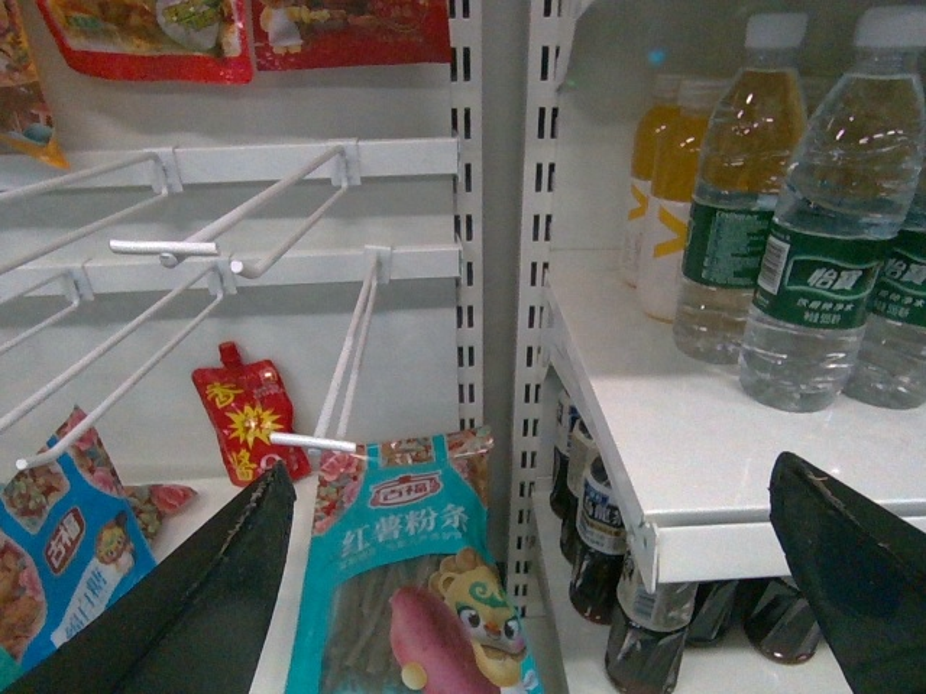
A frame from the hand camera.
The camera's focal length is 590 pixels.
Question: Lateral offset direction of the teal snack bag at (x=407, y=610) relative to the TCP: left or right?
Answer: left

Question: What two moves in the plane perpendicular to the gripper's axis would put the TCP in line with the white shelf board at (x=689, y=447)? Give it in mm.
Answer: 120mm right, 151mm down

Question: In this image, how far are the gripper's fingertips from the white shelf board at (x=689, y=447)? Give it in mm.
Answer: 276mm

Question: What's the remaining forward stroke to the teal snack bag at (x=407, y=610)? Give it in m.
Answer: 0.225m

